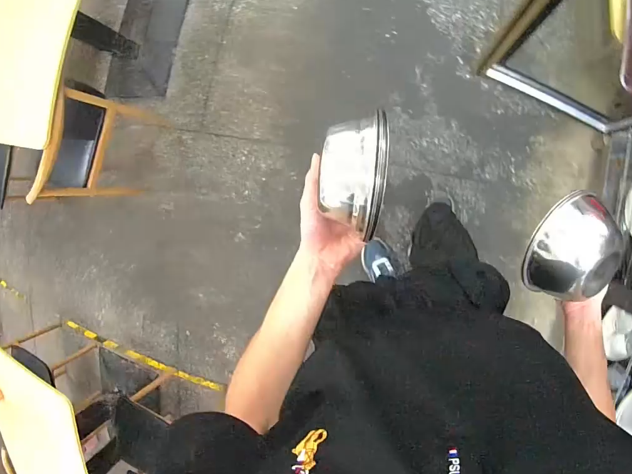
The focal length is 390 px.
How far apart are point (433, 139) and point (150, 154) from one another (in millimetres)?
1169

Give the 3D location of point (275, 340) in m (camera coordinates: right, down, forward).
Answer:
(-0.051, 0.125, 0.453)

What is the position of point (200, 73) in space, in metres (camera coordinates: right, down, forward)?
(-0.521, -0.685, 1.507)

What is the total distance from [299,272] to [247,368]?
136 millimetres

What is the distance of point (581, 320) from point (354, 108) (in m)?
1.120

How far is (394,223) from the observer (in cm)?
140.4

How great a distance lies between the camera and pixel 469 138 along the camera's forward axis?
1.341m

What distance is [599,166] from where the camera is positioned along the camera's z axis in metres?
1.204

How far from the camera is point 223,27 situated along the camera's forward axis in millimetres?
1457

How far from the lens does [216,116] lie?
4.908 ft

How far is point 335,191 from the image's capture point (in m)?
0.413

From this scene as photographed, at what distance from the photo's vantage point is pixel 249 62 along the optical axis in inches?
57.25

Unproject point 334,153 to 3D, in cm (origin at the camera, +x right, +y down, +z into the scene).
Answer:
(1.9, -8.9, 40.4)

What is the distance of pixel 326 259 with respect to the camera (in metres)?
0.480

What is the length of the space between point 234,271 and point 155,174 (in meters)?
0.535

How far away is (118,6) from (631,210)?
2.467 meters

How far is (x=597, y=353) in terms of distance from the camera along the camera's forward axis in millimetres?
422
